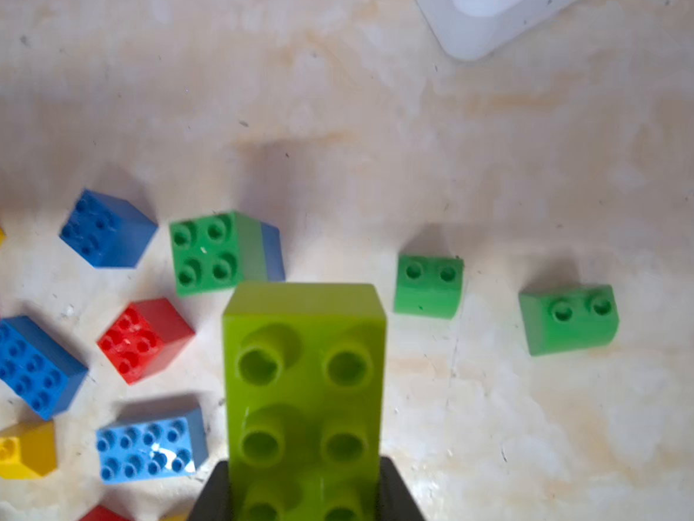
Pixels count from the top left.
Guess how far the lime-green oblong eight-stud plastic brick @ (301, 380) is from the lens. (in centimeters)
Approx. 7.6 centimeters

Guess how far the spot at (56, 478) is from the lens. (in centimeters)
Approx. 24.6 centimeters

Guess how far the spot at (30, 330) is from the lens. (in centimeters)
Approx. 24.0 centimeters

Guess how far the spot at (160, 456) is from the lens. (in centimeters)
Approx. 22.1 centimeters

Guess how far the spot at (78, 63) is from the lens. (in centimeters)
Approx. 25.3 centimeters

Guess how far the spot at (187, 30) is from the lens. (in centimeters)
Approx. 24.8 centimeters

